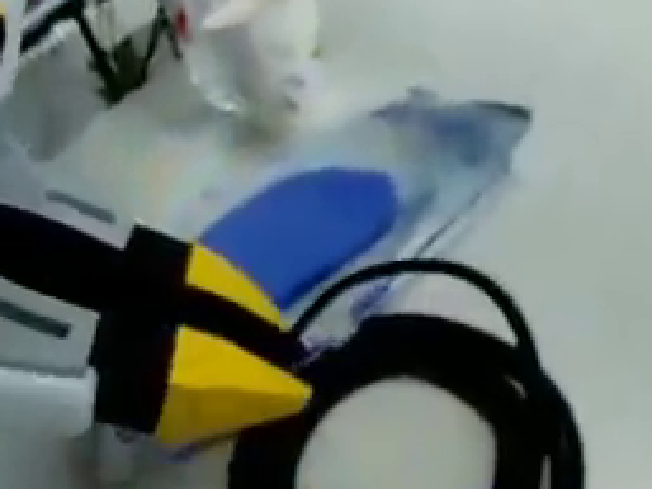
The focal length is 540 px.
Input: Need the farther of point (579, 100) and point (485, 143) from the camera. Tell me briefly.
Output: The farther one is point (579, 100).
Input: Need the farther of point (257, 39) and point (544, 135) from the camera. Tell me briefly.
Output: The farther one is point (257, 39).
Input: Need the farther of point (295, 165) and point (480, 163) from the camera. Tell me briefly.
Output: The farther one is point (295, 165).
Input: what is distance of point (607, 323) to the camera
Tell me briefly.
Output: Approximately 0.152m.
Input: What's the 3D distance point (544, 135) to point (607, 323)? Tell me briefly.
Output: Roughly 0.115m.
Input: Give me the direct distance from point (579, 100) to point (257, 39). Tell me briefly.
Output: 0.174m
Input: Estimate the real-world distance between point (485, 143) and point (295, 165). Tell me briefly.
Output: It's about 0.102m.
